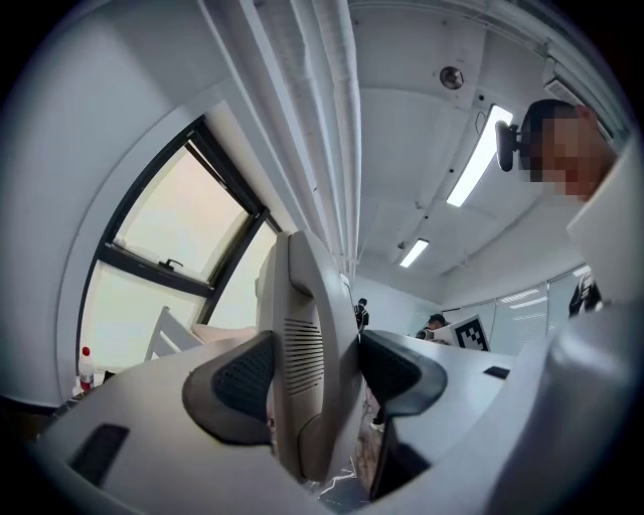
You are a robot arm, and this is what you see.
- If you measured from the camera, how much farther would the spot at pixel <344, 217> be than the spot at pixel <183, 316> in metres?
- 0.59 meters
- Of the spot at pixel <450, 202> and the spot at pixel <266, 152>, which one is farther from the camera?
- The spot at pixel <450, 202>
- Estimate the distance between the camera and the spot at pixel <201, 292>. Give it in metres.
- 1.02 meters
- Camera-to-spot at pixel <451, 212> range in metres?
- 2.17 meters
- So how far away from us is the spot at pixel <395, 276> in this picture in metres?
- 4.43 meters
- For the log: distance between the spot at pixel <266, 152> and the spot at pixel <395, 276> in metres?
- 4.66 meters
